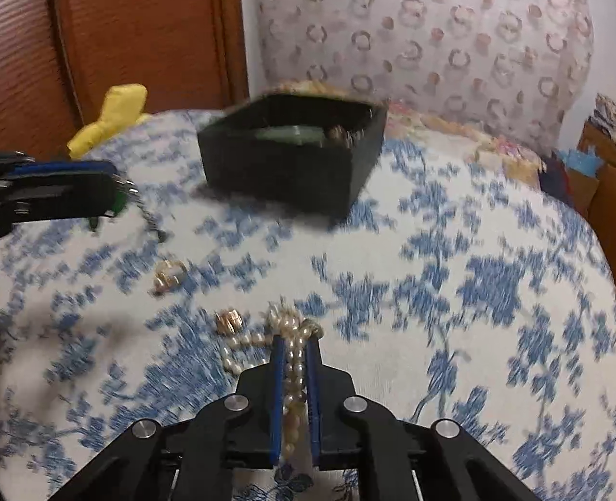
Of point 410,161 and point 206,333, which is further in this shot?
point 410,161

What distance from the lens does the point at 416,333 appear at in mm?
151

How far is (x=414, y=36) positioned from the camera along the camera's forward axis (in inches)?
57.24

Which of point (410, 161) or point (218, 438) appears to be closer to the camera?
point (218, 438)

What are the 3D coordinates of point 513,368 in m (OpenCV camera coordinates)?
(0.120, 0.065, 0.131)

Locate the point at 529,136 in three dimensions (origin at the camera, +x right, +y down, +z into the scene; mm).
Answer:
(1502, -801, 1492)

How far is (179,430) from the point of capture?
0.07 metres

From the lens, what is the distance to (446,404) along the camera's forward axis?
4.78 inches

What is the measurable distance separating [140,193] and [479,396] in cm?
31.4

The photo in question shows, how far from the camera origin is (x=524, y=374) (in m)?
0.13

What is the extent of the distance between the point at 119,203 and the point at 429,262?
182 mm

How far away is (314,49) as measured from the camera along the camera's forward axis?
177.3cm

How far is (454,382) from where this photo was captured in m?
0.13

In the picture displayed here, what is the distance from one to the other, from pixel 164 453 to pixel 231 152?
20.4cm

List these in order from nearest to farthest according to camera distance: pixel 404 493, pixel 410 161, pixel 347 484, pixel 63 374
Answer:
pixel 404 493
pixel 347 484
pixel 63 374
pixel 410 161

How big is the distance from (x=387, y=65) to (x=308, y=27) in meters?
0.62

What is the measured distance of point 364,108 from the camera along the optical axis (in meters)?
0.27

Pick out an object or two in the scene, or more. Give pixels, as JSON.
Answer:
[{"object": "pearl strand", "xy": [295, 372]}]
